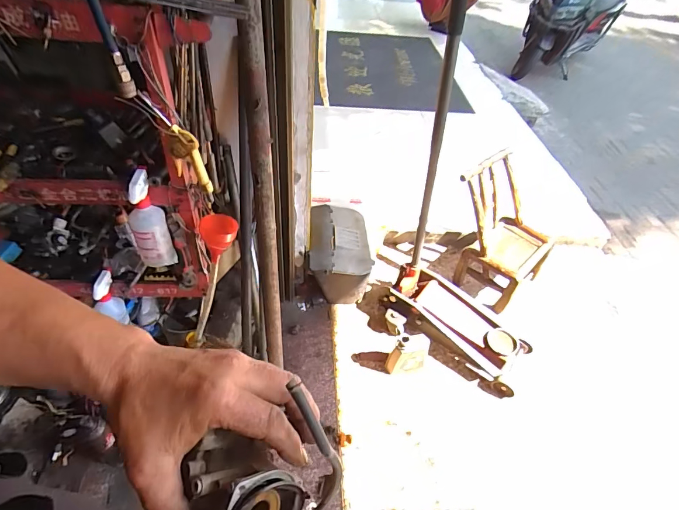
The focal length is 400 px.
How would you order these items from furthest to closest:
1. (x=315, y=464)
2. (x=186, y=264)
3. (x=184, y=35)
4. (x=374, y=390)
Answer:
(x=374, y=390)
(x=315, y=464)
(x=186, y=264)
(x=184, y=35)

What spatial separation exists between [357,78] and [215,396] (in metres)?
2.725

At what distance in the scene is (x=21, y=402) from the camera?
114.0 centimetres

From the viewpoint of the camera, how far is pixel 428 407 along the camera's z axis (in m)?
1.292

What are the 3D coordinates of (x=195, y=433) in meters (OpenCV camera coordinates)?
(-0.090, 0.112, 0.247)

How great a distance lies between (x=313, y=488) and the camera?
110.0 cm

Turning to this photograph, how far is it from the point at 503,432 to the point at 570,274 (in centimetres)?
78.8

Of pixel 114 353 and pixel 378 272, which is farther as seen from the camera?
pixel 378 272

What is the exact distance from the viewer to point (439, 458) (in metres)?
1.182

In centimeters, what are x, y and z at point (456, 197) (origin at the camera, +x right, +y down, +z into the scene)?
(51.9, -25.5, 175.3)

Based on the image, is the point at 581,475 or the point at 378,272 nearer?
the point at 581,475

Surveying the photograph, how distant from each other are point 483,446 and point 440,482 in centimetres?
18.5

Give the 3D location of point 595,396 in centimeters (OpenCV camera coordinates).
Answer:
(86.5, 47.8, 133.9)

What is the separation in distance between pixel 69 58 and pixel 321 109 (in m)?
1.447

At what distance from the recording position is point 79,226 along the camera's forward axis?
3.454 ft

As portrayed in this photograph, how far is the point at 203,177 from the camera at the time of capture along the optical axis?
2.364 ft

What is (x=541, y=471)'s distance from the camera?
118.1cm

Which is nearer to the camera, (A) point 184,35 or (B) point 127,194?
(A) point 184,35

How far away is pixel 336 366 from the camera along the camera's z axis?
1352 mm

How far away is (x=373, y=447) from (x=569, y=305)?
0.974 m

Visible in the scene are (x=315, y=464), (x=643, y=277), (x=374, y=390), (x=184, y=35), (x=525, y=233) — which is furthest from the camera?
(x=643, y=277)

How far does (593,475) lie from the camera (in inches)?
46.59

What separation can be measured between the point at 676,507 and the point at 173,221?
5.133 feet
